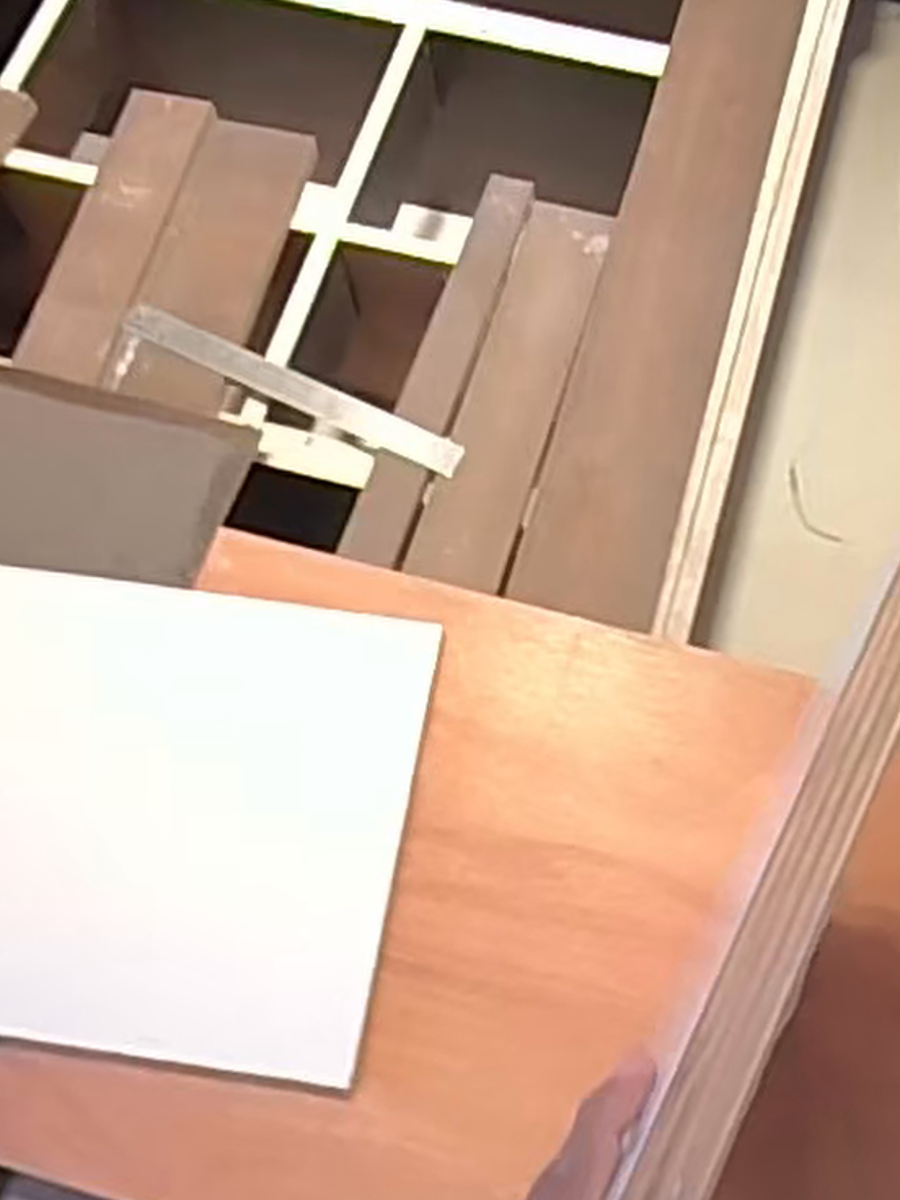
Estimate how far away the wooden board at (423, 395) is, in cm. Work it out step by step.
Edge pixels: (521, 180), (366, 563)
Physical size ≈ 35.2 cm
Size in pixels = √((521 - 366)² + (563 - 180)²) = 413 px
Focal length ≈ 1240 px
Depth = focal length · physical size / size in pixels = 1240 · 35.2 / 413 = 105.7 cm
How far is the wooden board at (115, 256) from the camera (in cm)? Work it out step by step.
Edge pixels: (174, 95), (53, 378)
Physical size ≈ 27.4 cm
Size in pixels = √((174 - 53)² + (378 - 95)²) = 308 px
Depth = focal length · physical size / size in pixels = 1240 · 27.4 / 308 = 110.3 cm
